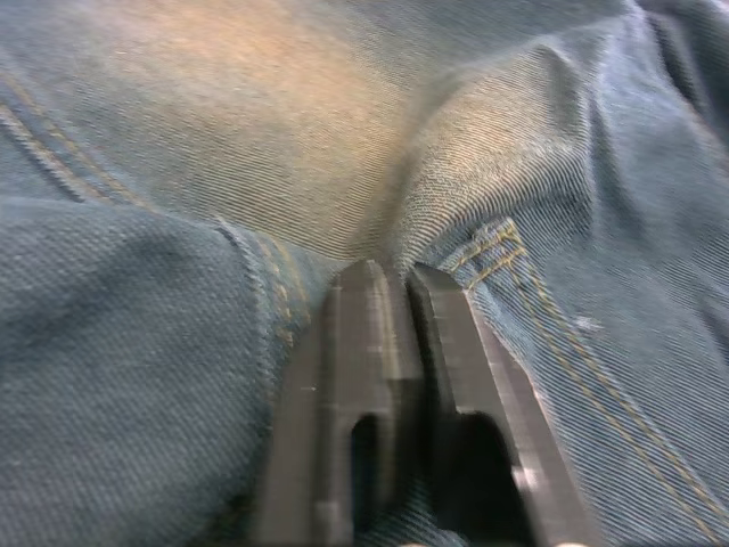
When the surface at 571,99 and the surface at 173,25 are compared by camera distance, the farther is the surface at 173,25.
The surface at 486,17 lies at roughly 0.180 m from the camera.
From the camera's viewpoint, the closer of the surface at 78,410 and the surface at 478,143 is the surface at 78,410.
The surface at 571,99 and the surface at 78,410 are 0.137 m apart.
